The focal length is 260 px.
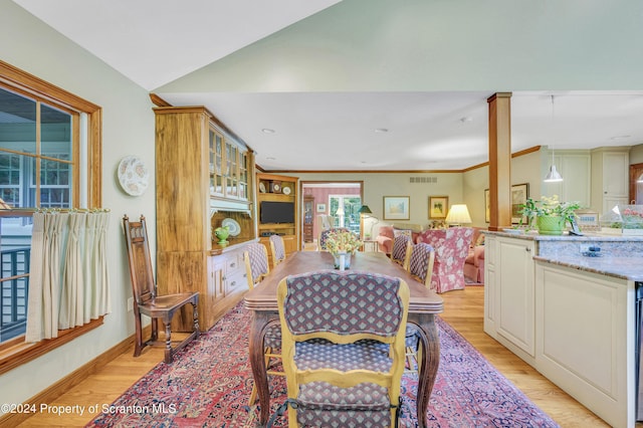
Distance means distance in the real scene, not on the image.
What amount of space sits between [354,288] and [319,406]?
21.0 inches

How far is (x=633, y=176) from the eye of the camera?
487 centimetres

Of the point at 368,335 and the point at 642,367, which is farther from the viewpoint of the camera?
the point at 642,367

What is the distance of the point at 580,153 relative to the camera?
5180 mm

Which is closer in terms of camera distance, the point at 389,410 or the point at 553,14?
the point at 389,410

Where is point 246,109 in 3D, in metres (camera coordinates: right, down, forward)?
(-0.89, -1.24, 3.04)

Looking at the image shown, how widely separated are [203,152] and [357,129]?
2141mm

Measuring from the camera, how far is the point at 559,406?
5.63 feet

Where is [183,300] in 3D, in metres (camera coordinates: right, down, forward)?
(-1.31, 0.82, 2.44)

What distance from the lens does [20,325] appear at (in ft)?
5.86

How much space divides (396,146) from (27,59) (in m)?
4.53

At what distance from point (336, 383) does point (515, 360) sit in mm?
2092

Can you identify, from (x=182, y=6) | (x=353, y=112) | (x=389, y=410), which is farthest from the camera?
(x=353, y=112)

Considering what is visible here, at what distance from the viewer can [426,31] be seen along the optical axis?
2604 mm

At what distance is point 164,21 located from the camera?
2.08 metres

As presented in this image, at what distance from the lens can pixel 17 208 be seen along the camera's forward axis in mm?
1637

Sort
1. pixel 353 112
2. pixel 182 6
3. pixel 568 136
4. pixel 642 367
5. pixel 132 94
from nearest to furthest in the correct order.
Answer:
1. pixel 642 367
2. pixel 182 6
3. pixel 132 94
4. pixel 353 112
5. pixel 568 136

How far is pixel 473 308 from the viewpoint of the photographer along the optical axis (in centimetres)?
345

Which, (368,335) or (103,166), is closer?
(368,335)

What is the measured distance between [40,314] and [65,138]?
52.0 inches

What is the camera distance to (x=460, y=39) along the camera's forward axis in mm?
2605

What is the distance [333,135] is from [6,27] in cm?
329

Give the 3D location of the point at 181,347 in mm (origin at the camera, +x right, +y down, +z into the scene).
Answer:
(-1297, 1232, 2381)
